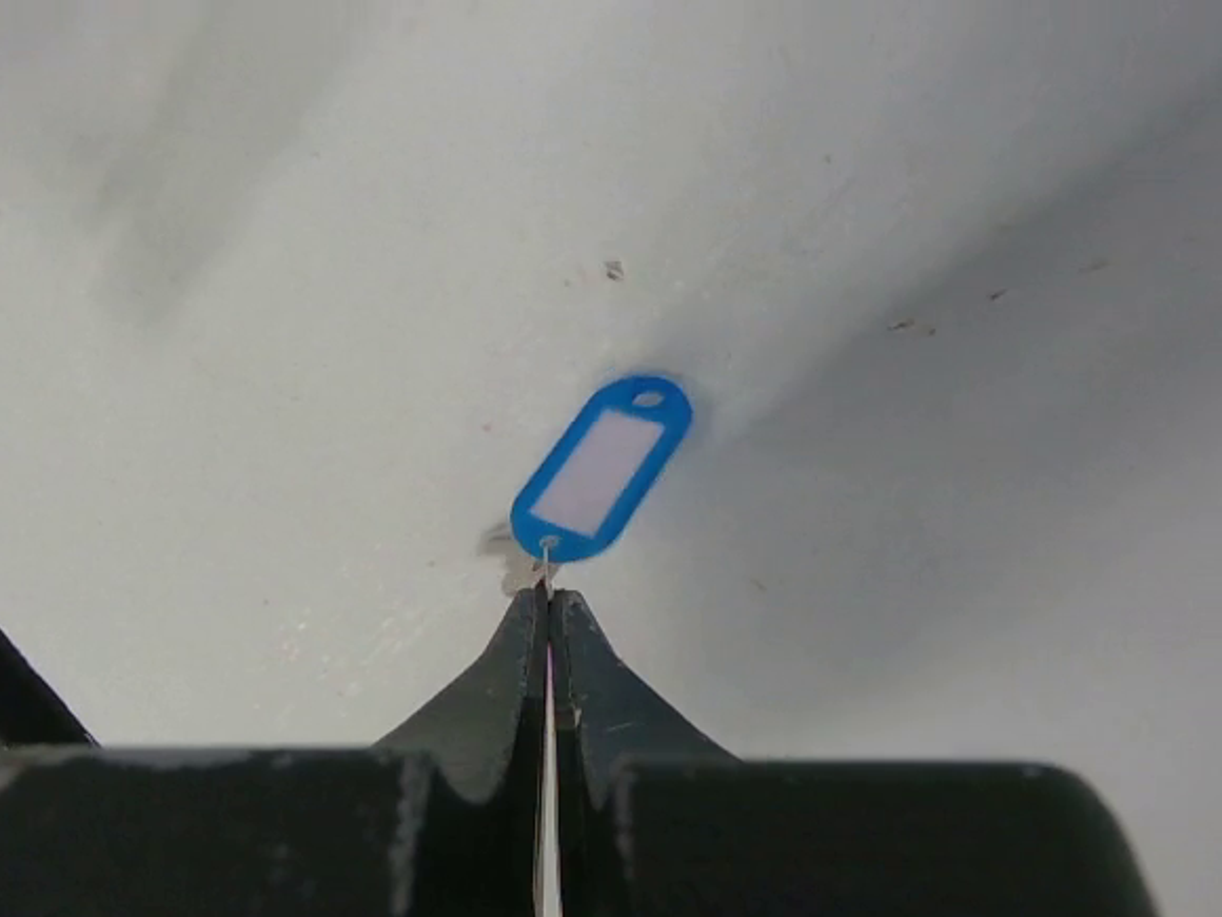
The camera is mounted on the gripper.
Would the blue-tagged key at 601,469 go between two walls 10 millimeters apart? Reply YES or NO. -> NO
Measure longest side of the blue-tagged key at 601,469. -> 51 millimeters
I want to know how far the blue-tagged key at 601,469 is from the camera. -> 179 millimeters
